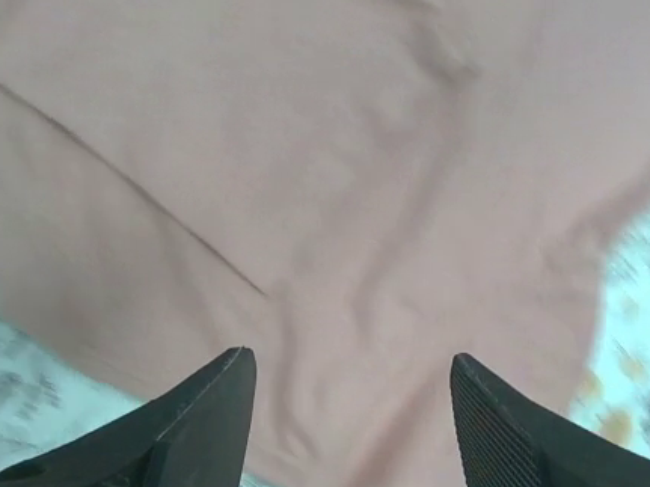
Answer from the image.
I'm trying to figure out how much farther back the surface at (563, 352) is than the surface at (2, 228). Any idea, in millimetres?
89 millimetres

Tell me if the surface at (325, 211) is beyond 100 millimetres from the camera. Return a boolean.
true

Camera distance of the surface at (142, 270), in millimetres?
272 millimetres

For this image, determine the depth of the surface at (236, 35). (Unit: millimetres)
282 millimetres

how far away is the surface at (325, 211) from the surface at (2, 228)
(Unit: millimetres)
143 millimetres

At what distance from the camera does the surface at (3, 281) appear, in millimetres?
255 millimetres

I'm checking: the surface at (8, 267) further than 200 millimetres from the camera? Return a boolean.
true

Judging from the image, how far is the surface at (236, 35) from the surface at (563, 352), in millimetres?
251 millimetres

